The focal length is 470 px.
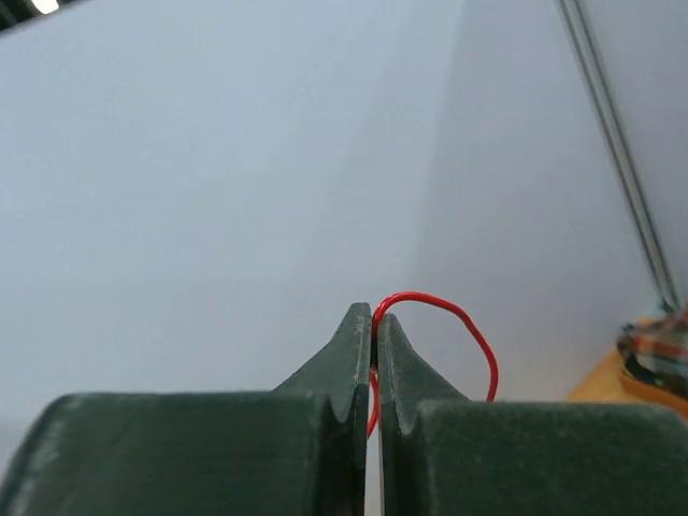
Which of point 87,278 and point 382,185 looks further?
point 382,185

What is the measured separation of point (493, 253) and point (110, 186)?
58.0 cm

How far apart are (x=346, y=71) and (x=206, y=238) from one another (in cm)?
29.9

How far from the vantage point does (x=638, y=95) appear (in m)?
0.770

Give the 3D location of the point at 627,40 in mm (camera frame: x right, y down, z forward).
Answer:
(470, -362, 734)

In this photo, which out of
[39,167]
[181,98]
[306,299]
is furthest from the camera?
[306,299]

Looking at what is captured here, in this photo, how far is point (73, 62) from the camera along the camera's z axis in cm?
53.8

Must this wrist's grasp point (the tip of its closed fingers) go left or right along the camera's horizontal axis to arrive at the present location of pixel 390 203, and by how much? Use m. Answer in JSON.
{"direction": "right", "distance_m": 0.061}

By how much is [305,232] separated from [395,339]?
0.548m

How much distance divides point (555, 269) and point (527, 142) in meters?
0.242

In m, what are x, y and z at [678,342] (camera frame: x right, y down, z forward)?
(0.513, 0.129, 0.667)

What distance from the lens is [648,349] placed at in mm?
709

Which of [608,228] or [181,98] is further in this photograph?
[608,228]

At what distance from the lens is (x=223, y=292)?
0.625 metres

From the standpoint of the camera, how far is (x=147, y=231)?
0.584 meters

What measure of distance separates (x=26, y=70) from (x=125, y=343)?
323 mm

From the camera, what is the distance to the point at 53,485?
3.2 centimetres

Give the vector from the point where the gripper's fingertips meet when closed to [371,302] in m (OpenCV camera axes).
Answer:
(0.032, 0.048, 0.559)

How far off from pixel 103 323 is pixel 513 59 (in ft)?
2.364

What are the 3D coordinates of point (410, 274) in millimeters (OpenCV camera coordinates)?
(105, 26, 727)

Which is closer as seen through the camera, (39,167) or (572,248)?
(39,167)

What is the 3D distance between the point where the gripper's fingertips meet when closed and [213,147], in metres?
0.510

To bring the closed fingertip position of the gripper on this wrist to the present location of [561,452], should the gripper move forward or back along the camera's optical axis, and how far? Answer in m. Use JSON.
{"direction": "back", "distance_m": 0.117}

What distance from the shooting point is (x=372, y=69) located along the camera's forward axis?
66.4cm

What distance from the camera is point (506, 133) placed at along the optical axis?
0.763 meters

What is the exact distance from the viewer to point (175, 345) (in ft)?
2.003

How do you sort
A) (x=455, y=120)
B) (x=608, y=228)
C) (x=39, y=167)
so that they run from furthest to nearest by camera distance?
(x=608, y=228) → (x=455, y=120) → (x=39, y=167)
